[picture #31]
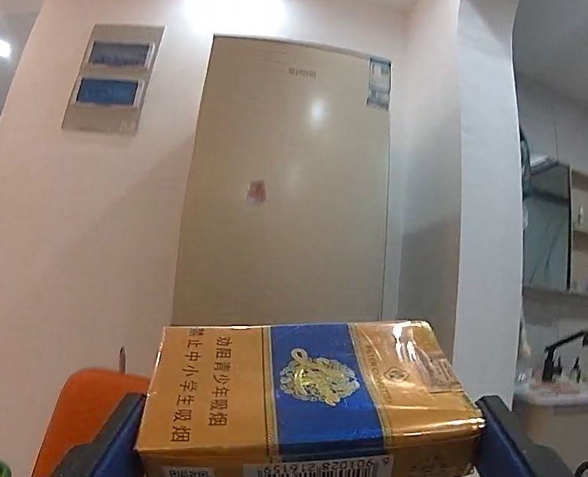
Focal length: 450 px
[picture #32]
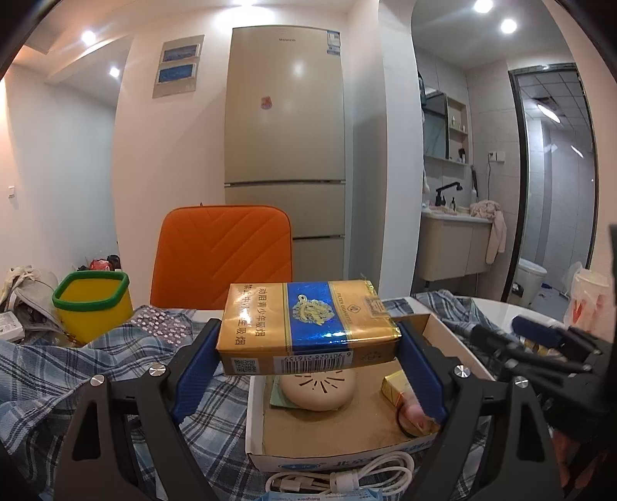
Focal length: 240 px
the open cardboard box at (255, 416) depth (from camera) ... 16.5 centimetres.
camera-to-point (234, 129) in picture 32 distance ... 84.3 centimetres.
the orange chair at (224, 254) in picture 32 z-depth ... 47.1 centimetres.
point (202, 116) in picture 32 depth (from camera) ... 119.6 centimetres.
